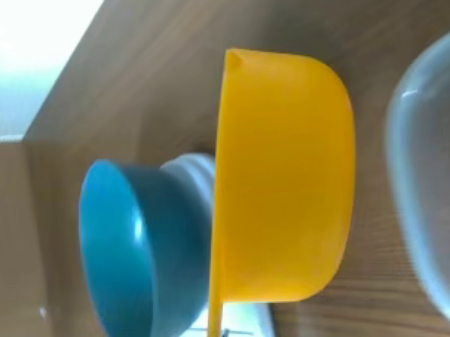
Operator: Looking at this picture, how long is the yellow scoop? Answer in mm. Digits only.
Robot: 58
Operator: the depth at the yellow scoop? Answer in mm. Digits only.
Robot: 105
